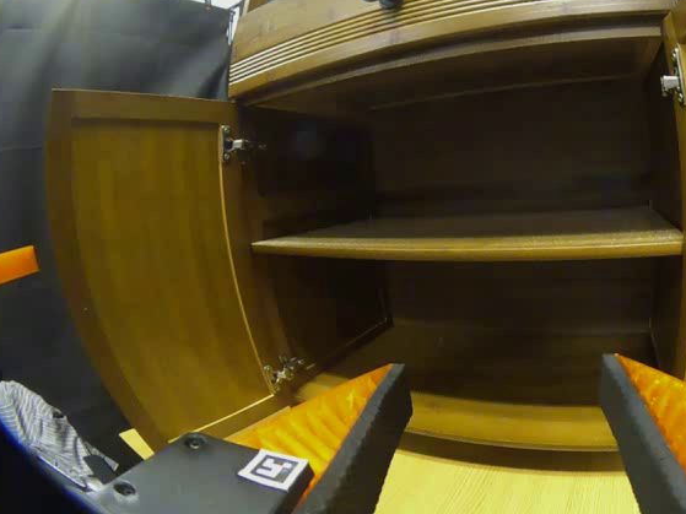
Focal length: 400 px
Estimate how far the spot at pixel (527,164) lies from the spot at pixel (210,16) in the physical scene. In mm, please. 1264 mm
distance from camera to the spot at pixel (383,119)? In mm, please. 760 mm
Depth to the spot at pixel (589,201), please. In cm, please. 55.8 cm
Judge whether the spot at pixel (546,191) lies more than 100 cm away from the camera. no
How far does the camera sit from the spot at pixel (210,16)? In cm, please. 113.2 cm
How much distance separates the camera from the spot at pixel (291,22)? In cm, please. 44.7 cm
